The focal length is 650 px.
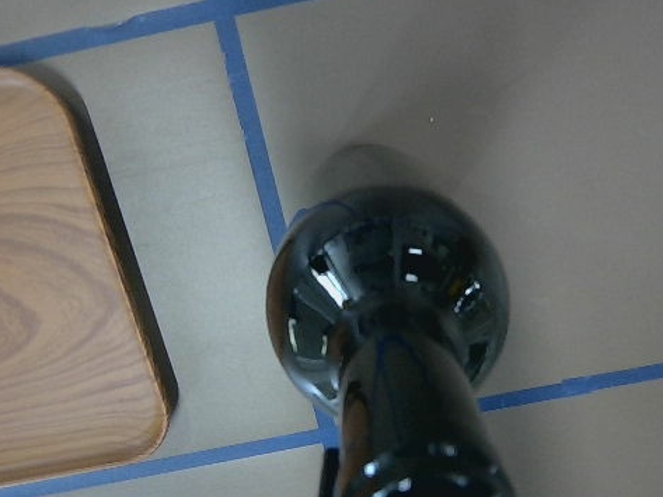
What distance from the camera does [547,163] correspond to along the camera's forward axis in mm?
325

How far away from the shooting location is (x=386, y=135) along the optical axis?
0.322 meters

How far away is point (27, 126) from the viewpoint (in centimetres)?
32.4

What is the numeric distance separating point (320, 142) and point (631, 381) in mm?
222

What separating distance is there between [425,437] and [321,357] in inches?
3.22

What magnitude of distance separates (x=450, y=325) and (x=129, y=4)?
0.713 feet

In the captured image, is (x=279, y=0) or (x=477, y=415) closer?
(x=477, y=415)

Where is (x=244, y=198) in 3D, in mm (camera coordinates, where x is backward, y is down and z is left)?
(-334, -26, 44)

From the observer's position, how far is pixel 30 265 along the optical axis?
34.7 centimetres

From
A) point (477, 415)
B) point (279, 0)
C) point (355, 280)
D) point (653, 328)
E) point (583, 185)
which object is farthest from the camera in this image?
point (653, 328)

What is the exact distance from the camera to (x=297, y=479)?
38.8cm

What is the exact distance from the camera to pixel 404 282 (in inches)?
8.17

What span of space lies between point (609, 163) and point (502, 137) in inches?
2.23

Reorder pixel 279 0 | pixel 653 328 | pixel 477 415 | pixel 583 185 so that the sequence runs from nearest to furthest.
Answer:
pixel 477 415
pixel 279 0
pixel 583 185
pixel 653 328

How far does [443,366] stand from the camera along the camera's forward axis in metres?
0.161

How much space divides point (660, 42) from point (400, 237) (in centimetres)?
18.8

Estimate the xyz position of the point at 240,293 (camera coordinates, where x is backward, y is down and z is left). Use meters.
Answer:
(-0.351, 0.024, 0.049)

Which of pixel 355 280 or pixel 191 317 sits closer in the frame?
pixel 355 280

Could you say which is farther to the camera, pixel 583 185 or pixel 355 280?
pixel 583 185

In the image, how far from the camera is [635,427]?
0.373 meters

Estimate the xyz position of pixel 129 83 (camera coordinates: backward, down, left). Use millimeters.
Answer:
(-317, -80, 97)

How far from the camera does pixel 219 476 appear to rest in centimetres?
38.8

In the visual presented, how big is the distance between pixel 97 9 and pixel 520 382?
0.293 metres
